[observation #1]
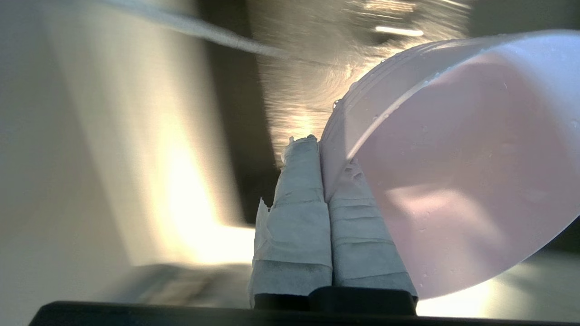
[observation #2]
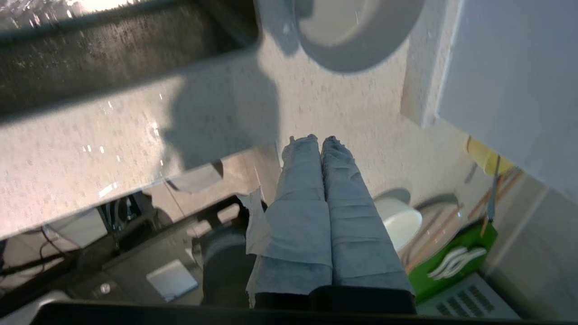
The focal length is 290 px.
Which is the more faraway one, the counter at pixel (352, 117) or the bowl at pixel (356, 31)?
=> I think the counter.
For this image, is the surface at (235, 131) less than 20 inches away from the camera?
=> yes
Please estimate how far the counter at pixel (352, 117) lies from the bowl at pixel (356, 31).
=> That's roughly 3.8 inches.
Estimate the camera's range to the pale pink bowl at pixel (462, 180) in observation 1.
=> About 7.3 inches.
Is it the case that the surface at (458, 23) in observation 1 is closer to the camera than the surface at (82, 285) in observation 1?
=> yes
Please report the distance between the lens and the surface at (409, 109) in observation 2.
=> Somewhere near 14.1 inches.
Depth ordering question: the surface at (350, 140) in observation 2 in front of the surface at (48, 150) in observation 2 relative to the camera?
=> no
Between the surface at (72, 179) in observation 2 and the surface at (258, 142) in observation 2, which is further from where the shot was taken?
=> It's the surface at (258, 142) in observation 2.
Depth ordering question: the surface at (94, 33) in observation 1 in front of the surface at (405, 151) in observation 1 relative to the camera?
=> no
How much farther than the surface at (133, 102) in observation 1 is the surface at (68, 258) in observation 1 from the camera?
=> 2.7 inches, approximately.
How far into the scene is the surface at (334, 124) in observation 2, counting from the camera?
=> About 13.3 inches from the camera.
